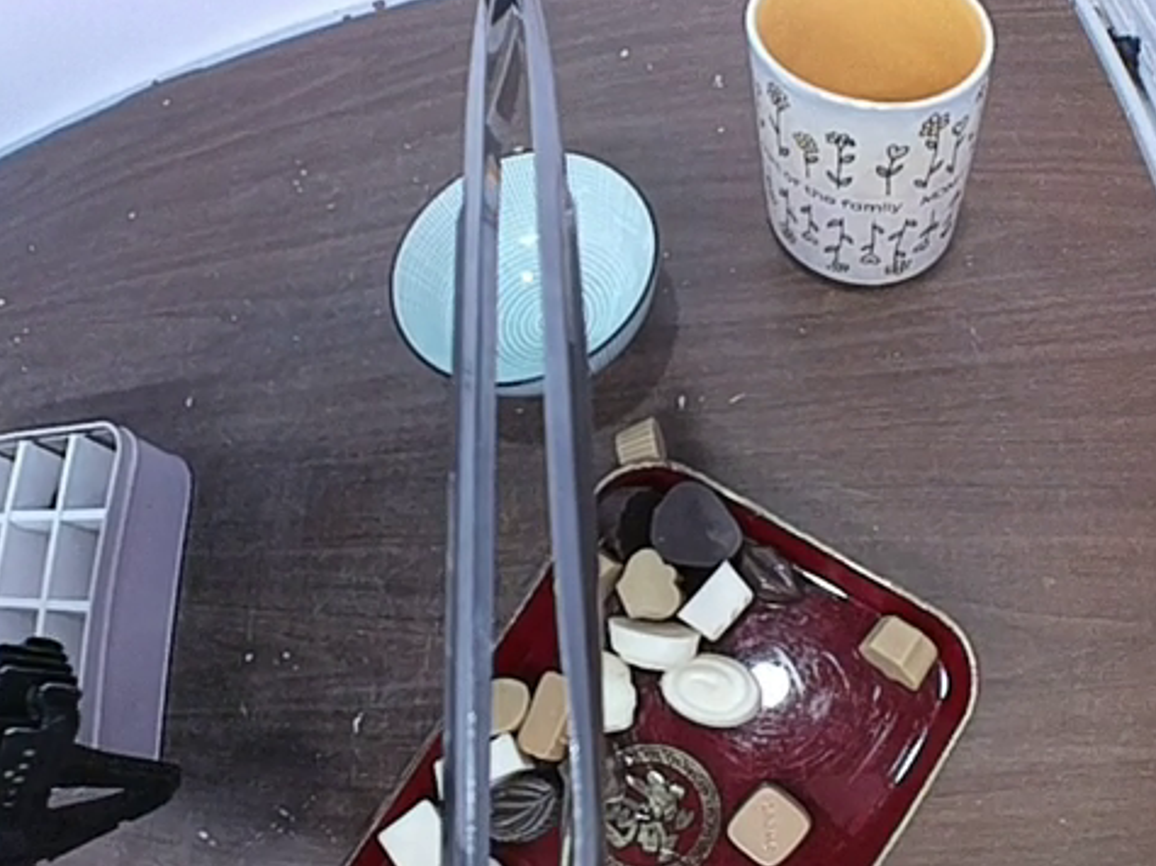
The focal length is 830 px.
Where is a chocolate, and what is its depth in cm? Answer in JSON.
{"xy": [697, 533], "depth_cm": 30.3}
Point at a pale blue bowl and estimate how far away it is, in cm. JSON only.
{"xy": [616, 229], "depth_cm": 32.3}
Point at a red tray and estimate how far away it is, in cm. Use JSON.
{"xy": [860, 745], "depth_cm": 28.0}
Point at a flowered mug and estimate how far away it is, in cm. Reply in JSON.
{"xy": [870, 47], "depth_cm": 27.0}
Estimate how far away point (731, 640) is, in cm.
30.7
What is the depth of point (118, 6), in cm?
49.9
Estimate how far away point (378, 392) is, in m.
0.39
